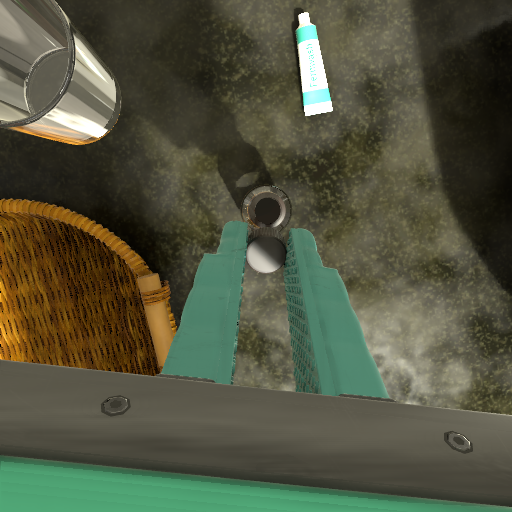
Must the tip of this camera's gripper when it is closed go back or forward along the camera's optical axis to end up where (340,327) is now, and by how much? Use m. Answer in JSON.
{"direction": "back", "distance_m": 0.086}

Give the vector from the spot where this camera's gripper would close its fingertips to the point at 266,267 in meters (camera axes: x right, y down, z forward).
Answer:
(0.000, 0.010, -0.003)

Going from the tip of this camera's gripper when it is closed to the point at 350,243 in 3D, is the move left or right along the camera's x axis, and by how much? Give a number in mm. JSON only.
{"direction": "right", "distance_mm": 65}

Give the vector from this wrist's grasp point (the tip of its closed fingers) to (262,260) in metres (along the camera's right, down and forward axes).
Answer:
(-0.002, 0.006, -0.004)

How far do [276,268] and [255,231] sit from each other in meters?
0.021

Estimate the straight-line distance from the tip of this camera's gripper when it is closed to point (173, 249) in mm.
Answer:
120

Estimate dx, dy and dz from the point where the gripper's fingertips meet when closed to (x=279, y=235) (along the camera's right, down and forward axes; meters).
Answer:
(0.007, -0.006, -0.002)

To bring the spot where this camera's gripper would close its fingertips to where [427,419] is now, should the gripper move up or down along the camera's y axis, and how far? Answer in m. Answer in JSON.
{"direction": "down", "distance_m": 0.034}

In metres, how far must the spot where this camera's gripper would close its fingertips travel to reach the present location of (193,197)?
0.115

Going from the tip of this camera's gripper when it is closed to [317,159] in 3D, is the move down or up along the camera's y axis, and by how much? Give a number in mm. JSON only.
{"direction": "up", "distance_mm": 66}

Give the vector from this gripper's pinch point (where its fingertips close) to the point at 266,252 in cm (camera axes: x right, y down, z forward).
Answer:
(0.0, 0.3, -0.6)

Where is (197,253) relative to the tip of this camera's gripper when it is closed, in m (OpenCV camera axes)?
(-0.048, 0.002, 0.101)

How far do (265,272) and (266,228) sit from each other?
0.022 metres

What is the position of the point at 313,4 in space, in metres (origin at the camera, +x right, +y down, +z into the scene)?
(0.040, -0.175, 0.290)

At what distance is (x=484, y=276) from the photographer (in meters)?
0.316

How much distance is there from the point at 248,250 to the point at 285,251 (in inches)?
0.71

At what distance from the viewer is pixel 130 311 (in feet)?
1.009

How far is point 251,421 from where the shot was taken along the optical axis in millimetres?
70

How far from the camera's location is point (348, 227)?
30.9cm

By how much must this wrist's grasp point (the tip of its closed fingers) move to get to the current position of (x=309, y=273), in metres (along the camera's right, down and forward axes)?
(0.015, 0.011, -0.054)
